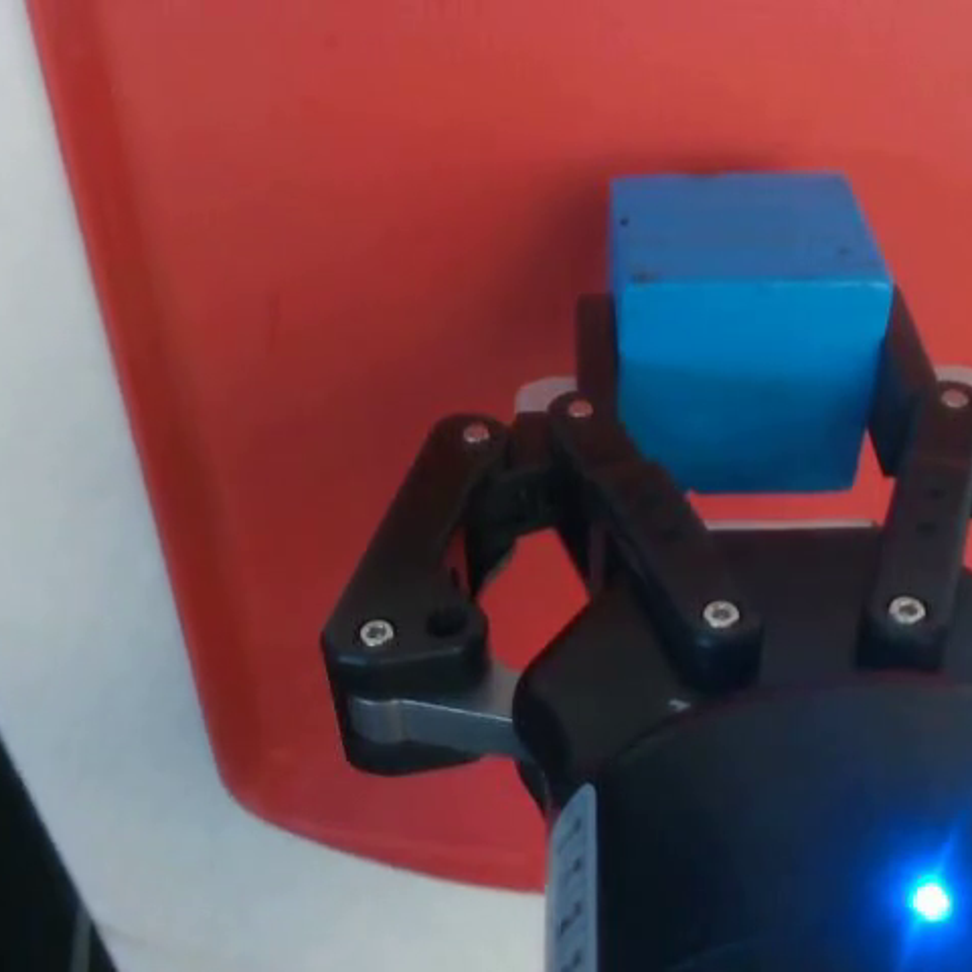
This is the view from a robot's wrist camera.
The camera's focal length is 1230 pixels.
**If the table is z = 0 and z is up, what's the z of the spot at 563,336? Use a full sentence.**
The spot at 563,336 is 0 mm above the table.

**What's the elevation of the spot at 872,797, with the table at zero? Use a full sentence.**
Relative to the table, the height of the spot at 872,797 is 211 mm.

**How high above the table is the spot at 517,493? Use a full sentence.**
Measured up from the table, the spot at 517,493 is at 134 mm.

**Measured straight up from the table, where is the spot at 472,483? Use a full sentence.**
The spot at 472,483 is 140 mm above the table.

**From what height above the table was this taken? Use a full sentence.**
The camera is 281 mm above the table.

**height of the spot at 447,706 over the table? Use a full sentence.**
Measured up from the table, the spot at 447,706 is at 178 mm.

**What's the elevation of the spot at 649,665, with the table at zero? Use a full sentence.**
Measured up from the table, the spot at 649,665 is at 183 mm.

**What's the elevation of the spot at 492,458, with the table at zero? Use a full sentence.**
Relative to the table, the height of the spot at 492,458 is 134 mm.

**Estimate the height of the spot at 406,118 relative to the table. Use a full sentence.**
Relative to the table, the height of the spot at 406,118 is 0 mm.

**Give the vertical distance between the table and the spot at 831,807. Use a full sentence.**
The spot at 831,807 is 212 mm above the table.

